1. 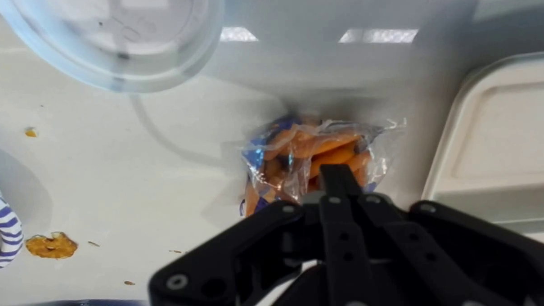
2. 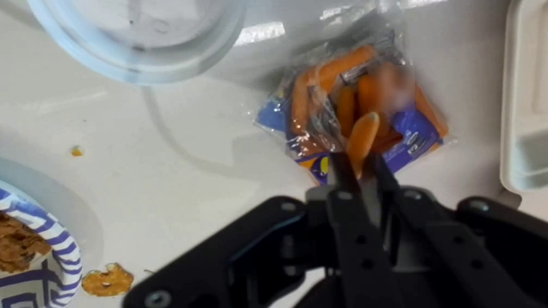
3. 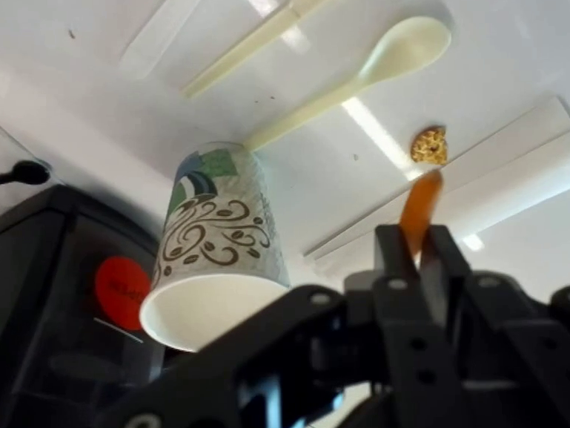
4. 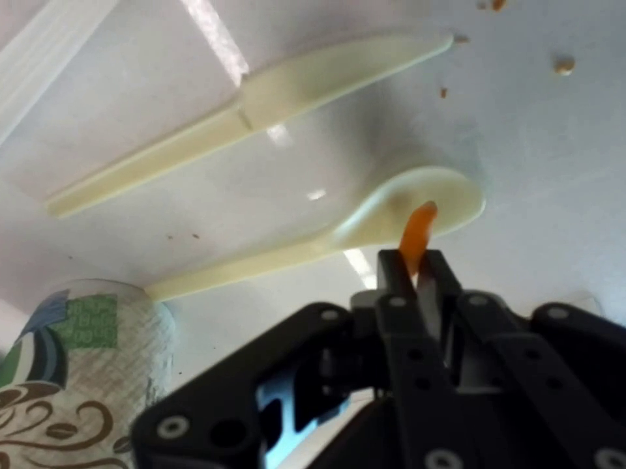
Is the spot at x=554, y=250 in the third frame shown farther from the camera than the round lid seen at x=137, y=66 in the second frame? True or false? True
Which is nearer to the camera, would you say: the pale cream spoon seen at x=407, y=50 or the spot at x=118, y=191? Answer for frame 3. The pale cream spoon seen at x=407, y=50
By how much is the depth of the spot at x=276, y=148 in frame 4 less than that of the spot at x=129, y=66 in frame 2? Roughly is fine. 37 mm
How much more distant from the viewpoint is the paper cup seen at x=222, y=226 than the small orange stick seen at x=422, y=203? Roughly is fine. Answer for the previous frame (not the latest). 135 mm
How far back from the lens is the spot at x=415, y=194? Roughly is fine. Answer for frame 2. 128 mm
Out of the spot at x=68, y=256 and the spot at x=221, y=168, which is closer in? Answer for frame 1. The spot at x=221, y=168
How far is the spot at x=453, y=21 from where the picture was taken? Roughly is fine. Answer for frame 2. 207 mm
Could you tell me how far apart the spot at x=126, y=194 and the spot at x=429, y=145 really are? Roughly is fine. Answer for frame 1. 220 mm
